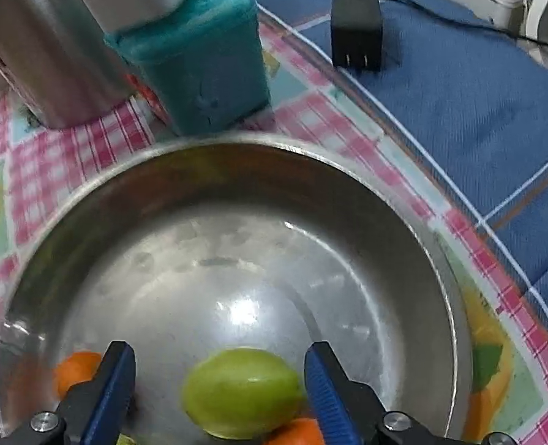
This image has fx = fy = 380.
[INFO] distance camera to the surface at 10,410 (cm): 14.1
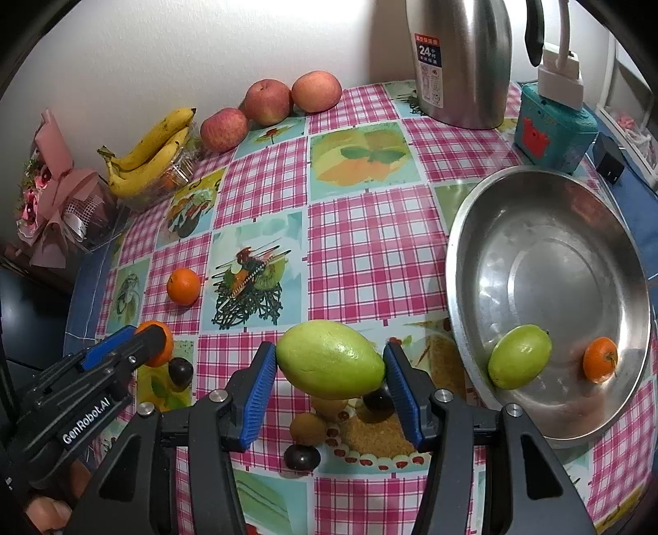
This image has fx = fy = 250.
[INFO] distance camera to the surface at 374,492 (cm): 13.8
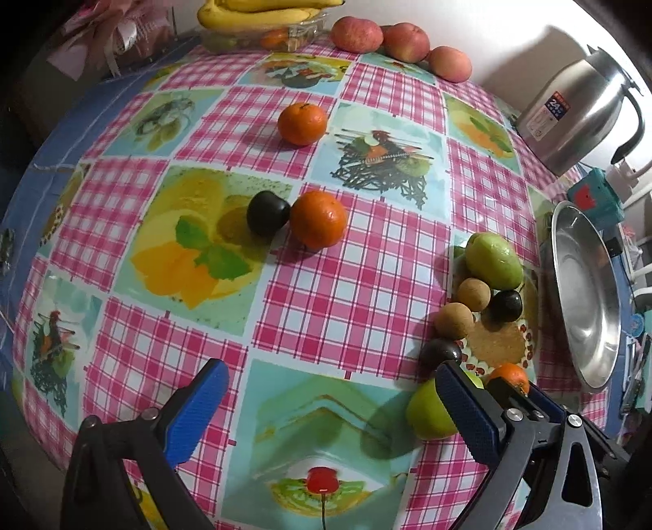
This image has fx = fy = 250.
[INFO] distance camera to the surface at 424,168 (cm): 19.8
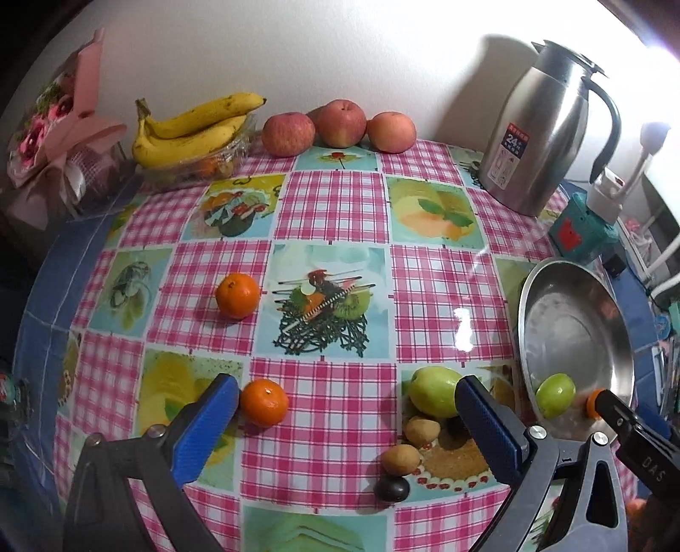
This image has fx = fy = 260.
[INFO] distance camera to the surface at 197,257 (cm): 25.6
